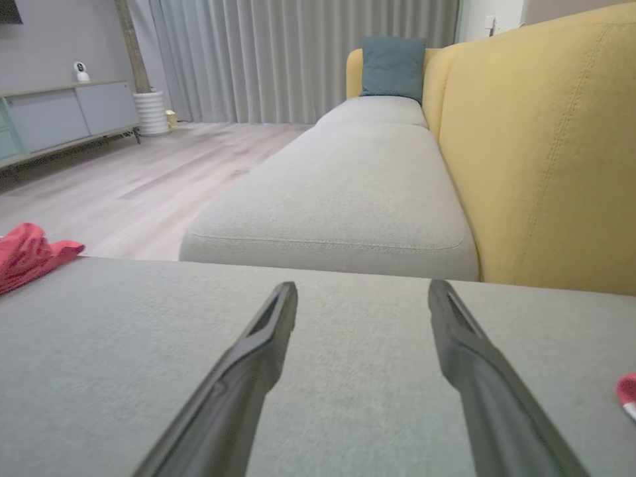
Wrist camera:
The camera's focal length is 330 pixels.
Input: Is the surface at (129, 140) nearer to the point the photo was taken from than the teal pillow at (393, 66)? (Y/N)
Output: N
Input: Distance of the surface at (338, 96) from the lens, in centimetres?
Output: About 354.5 centimetres.
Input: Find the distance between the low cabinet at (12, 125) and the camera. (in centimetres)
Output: Estimated at 206.1 centimetres.
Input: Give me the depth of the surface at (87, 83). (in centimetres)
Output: I'd estimate 253.5 centimetres.
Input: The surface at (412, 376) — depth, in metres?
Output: The depth is 0.247 metres.
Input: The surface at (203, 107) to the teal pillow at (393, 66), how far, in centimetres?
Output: I'd say 232.0 centimetres.
